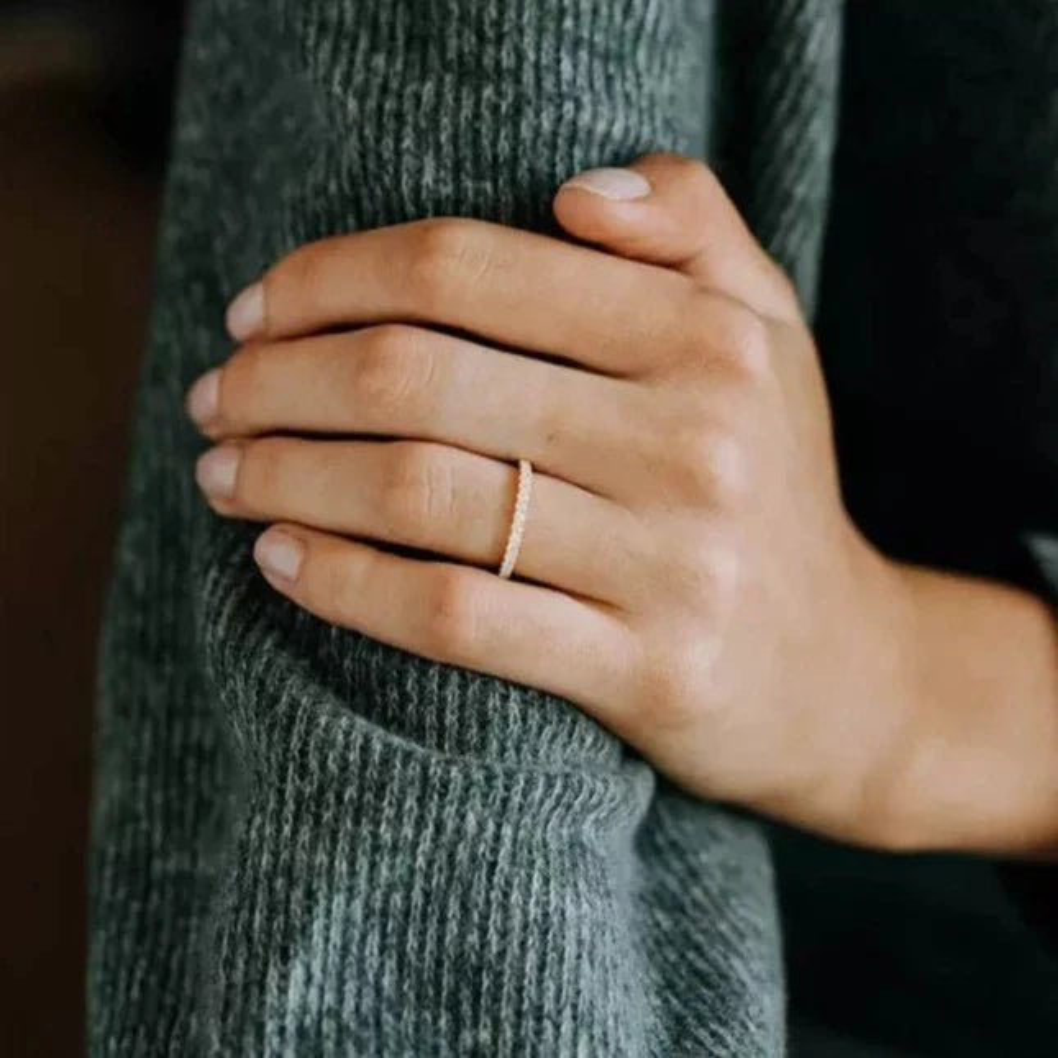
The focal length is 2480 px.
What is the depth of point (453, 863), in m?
0.361
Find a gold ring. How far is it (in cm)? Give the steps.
Pixel: (517, 519)
Opposite edges: (506, 579), (529, 461)
Span in pixels = √((529 - 506)² + (579 - 461)²) = 120 px
Actual span ≈ 1.8 cm
Distance = focal length · actual span / span in pixels = 2480 · 1.8 / 120 = 37.2 cm
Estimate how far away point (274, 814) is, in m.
0.368
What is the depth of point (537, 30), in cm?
37.3
